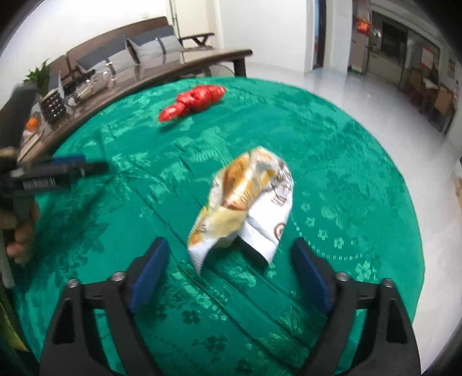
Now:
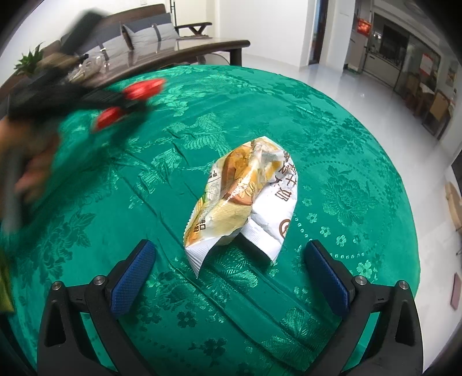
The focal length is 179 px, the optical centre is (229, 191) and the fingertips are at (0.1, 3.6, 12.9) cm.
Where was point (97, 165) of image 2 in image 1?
[110, 178]
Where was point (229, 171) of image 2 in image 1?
[229, 181]
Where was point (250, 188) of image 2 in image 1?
[245, 195]
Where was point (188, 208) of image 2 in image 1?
[193, 216]
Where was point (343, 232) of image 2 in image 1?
[341, 234]
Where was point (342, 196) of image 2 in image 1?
[341, 200]
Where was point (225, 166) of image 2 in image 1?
[226, 176]
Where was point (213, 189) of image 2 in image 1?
[215, 198]
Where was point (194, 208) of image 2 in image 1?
[198, 215]
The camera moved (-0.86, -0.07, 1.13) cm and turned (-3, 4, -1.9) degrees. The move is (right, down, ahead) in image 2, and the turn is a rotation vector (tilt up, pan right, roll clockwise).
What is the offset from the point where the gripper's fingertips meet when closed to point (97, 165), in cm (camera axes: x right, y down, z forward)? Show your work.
Same point in image 1: (110, 178)
Lens distortion: too large to triangulate
Depth by eye ≈ 16.1 cm
Right of the camera ≈ -15.0 cm
Down from the camera ≈ -3.0 cm
Offset = (right, down, depth) - fingertips = (-15.0, -3.0, 16.1) - (0.1, 3.6, 12.9) = (-15.1, -6.6, 3.2) cm
Between the fingers? no
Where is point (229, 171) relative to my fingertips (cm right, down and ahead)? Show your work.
Same point in image 1: (229, 181)
Lens distortion: small
Without the rotation = (229, 181) rotated by (3, -4, 1.9) degrees = (217, 171)
Shift in x = 217 - 229 = -12 px
Pixels from centre = 217 - 229 = -12 px
Depth = (focal length * move right - pixels from centre * move ahead) / shift = (179 * (-0.86) - (-12) * 1.13) / (-12) = (-153.94 - (-13.56)) / (-12) = -140.38 / (-12) = 11.7 cm
Right of the camera = (x - centre x) * depth / focal length = (229 - 229) * 11.7 / 179 = 0.0 cm
Down from the camera = (y - centre y) * depth / focal length = (171 - 191) * 11.7 / 179 = -1.3 cm
Offset = (right, down, depth) - fingertips = (0.0, -1.3, 11.7) - (0.1, 3.6, 12.9) = (-0.1, -4.9, -1.2) cm
Between the fingers? no
